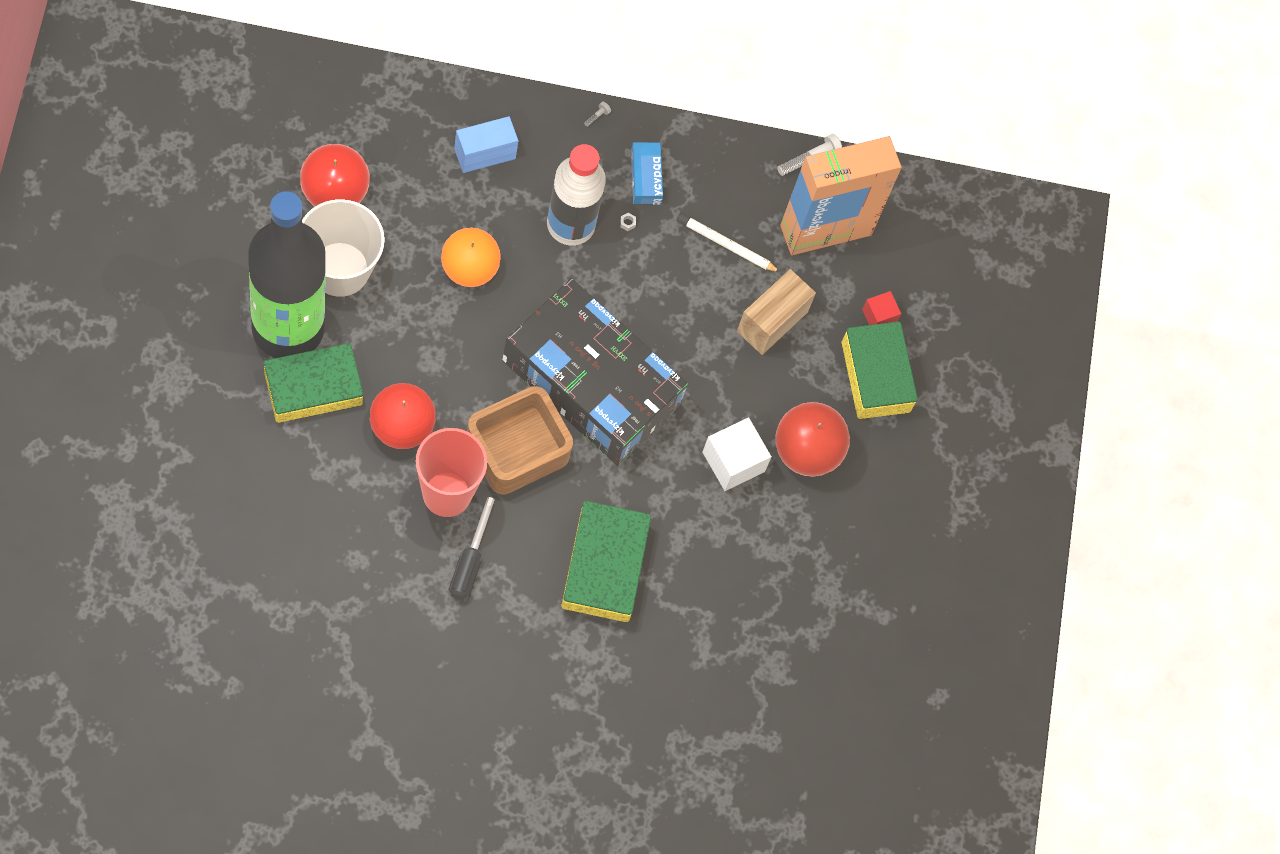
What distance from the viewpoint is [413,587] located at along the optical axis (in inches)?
115.72

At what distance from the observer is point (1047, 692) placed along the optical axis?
297.3 centimetres

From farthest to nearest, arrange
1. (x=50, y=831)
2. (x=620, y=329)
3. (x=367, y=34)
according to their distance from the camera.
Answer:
1. (x=367, y=34)
2. (x=620, y=329)
3. (x=50, y=831)

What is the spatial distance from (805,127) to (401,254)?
38.24 inches

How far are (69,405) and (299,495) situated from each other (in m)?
0.255

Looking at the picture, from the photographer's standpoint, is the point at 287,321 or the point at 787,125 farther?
the point at 787,125

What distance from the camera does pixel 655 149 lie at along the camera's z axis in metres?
3.118

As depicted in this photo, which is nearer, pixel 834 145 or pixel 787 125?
pixel 834 145

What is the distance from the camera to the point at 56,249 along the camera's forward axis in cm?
302.7

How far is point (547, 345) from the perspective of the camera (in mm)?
2981

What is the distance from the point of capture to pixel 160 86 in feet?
10.189

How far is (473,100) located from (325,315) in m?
0.301

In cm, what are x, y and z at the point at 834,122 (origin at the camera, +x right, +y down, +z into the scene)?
(26.2, -41.1, 389.2)

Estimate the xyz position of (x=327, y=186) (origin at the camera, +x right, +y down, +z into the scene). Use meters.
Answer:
(-0.327, -0.252, 3.019)

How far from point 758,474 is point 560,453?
0.706 ft

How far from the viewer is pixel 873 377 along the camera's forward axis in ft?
9.956

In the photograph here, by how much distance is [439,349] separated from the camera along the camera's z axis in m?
3.034
